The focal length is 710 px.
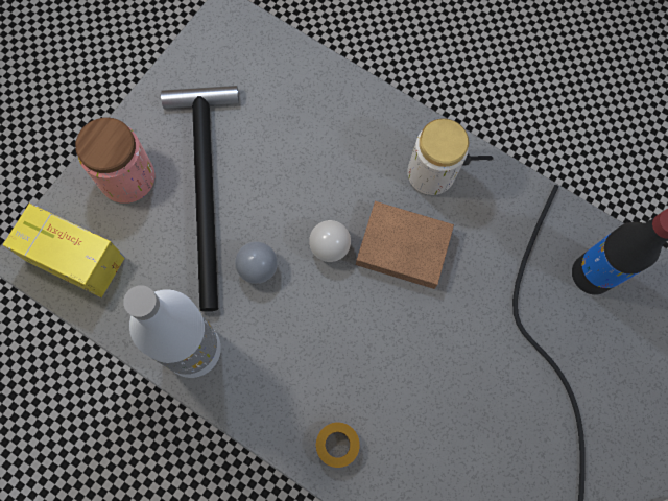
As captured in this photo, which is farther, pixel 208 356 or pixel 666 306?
pixel 666 306

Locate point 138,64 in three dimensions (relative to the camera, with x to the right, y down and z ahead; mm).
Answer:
(-580, -552, 2097)

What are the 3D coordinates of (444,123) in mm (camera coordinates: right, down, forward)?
(144, -166, 925)

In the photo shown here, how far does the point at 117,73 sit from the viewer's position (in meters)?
2.09

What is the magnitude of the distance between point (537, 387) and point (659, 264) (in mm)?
255

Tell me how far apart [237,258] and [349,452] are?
290mm

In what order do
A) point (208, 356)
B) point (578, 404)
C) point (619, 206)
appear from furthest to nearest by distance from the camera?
point (619, 206)
point (578, 404)
point (208, 356)

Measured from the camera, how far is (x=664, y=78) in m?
2.13

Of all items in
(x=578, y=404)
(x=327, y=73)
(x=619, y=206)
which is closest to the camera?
(x=578, y=404)

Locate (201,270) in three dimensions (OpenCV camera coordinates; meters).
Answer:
(-0.178, 0.027, 0.953)

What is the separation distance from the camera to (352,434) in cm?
90.3

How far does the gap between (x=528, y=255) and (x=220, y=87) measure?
50.4 centimetres

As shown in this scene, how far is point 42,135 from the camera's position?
2.02m

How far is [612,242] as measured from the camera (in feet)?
2.82

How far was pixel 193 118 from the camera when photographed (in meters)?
1.02

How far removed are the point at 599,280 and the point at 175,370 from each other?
55.4 cm

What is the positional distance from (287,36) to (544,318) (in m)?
0.57

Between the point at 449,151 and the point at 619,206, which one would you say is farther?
the point at 619,206

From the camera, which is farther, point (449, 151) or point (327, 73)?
point (327, 73)

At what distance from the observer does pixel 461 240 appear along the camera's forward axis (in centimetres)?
100.1

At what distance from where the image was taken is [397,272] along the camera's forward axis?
96.0 centimetres

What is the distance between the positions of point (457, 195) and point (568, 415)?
337mm

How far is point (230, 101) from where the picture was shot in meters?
1.03
